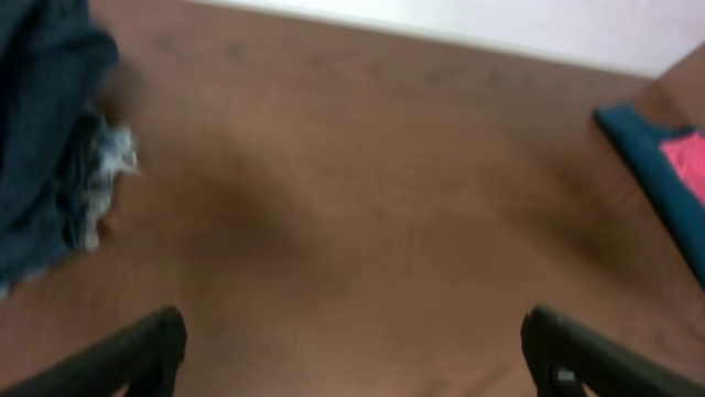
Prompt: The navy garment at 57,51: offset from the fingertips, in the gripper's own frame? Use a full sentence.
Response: In the gripper's frame, the offset from the fingertips to the navy garment at 57,51 is 0.226 metres to the left, 0.055 metres up and 0.220 metres forward.

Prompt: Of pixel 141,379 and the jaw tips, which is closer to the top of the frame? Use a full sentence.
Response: The jaw tips are closer to the top edge than pixel 141,379.

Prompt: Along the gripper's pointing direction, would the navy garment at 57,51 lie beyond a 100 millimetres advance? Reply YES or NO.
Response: YES

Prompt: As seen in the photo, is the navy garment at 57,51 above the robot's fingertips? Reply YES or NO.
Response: YES.

